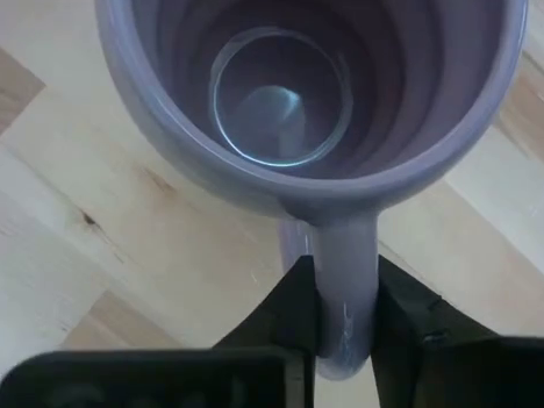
Q: What is the depth separation between the point at [130, 56] and the point at [179, 251], the farther of the two?
1: 6.4cm
2: 10.0cm
3: 4.0cm
4: 15.8cm
A: 2
Q: What's the distance to the point at [65, 204] from the camera position?
1: 8.2cm
2: 16.7cm
A: 2
Q: Determine whether the point at [486, 141] is located at a distance greater than 27cm from the camera.
1: No
2: Yes
A: 1
Q: Which one is more in the foreground, the point at [208, 294] or the point at [419, 383]?
1: the point at [419, 383]
2: the point at [208, 294]
A: 1
Q: Please report the distance between the lens and the point at [495, 277].
1: 26.8cm
2: 18.6cm
A: 2
Q: From the point at [495, 277], how far is the point at [130, 56]?
1: 4.1cm
2: 8.9cm
3: 19.3cm
A: 3
